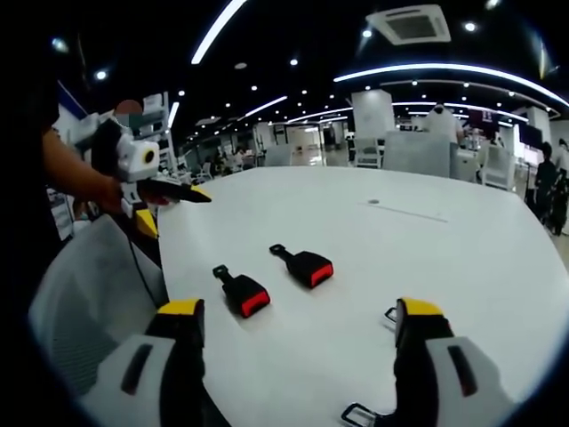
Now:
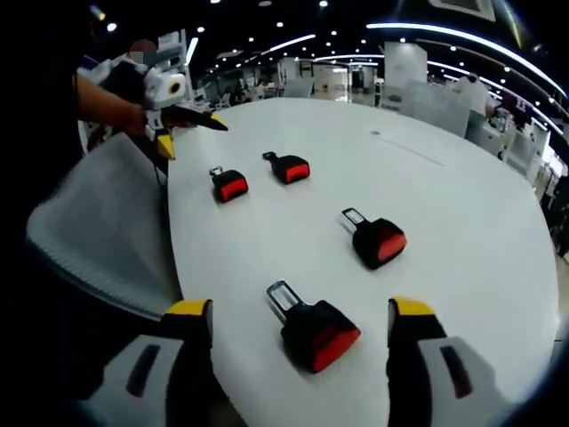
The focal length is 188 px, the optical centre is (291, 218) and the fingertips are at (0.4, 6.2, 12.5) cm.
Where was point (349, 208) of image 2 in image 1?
[390, 308]
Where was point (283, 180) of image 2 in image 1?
[305, 283]
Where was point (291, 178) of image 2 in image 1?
[315, 281]
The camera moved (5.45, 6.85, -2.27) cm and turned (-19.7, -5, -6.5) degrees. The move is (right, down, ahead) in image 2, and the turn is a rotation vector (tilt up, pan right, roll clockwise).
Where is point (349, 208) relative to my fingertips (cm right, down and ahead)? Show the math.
Match in image 1: (390, 308)
Lens distortion: too large to triangulate
Estimated depth ≈ 24.9 cm
Right of the camera ≈ 8.0 cm
Down from the camera ≈ -1.3 cm
Offset = (right, down, depth) - fingertips = (8.0, -1.3, 24.9) - (0.4, 6.2, 12.5) = (7.6, -7.5, 12.4) cm
Would closing now pinch that exact spot? no
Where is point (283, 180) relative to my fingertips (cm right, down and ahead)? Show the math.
Match in image 1: (305, 283)
Lens distortion: too large to triangulate
Estimated depth ≈ 31.8 cm
Right of the camera = (x - centre x) · depth / focal length = (283 - 291) · 31.8 / 188 = -1.4 cm
Down from the camera = (y - centre y) · depth / focal length = (180 - 218) · 31.8 / 188 = -6.4 cm
Offset = (right, down, depth) - fingertips = (-1.4, -6.4, 31.8) - (0.4, 6.2, 12.5) = (-1.8, -12.6, 19.3) cm
Would closing now pinch that exact spot? no
